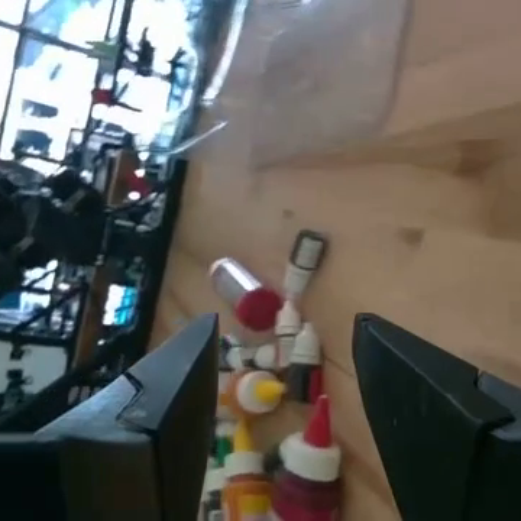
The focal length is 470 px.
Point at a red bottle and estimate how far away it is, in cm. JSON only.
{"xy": [306, 484], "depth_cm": 23.8}
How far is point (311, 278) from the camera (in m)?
0.32
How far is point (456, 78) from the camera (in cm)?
23.3
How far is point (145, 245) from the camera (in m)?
0.70
